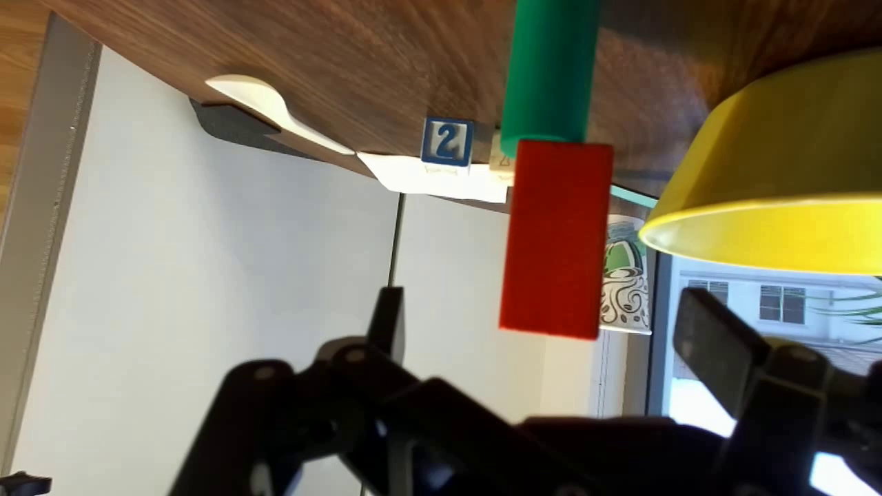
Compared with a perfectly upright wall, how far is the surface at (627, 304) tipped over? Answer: 4 degrees
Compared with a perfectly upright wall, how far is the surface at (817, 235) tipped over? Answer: 23 degrees
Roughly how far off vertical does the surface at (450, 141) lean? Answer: 2 degrees
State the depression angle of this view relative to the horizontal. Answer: 6 degrees
